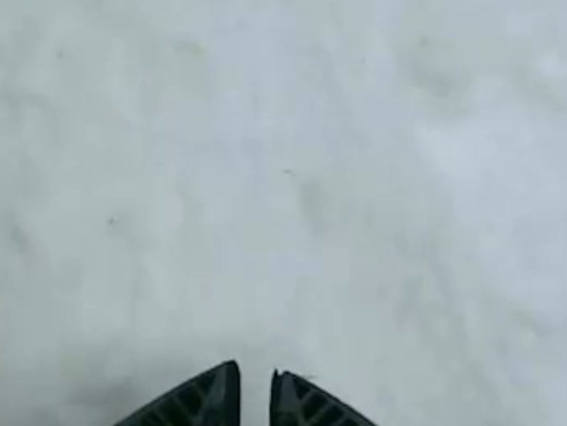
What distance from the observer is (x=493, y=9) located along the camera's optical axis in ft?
0.638

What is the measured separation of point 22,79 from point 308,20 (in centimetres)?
7.1

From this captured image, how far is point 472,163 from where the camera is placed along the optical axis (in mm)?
187

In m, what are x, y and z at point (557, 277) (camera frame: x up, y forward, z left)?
(-0.016, 0.182, -0.066)

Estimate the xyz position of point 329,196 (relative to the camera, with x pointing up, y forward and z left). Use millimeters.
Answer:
(4, 181, -11)

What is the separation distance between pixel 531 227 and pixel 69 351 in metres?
0.114

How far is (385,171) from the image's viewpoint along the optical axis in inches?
7.26

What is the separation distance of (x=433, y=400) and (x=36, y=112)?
116 mm

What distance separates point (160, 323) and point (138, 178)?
0.035 m

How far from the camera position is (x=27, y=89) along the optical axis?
0.593 ft

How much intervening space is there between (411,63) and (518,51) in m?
0.027

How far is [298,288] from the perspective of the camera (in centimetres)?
17.7

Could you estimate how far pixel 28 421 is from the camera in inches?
6.50

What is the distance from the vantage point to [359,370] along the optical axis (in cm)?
17.4

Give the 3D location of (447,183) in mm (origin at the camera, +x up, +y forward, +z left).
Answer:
(7, 186, -40)

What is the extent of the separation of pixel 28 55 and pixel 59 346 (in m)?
0.071

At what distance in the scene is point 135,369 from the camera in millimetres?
171

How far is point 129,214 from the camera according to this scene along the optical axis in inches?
6.97
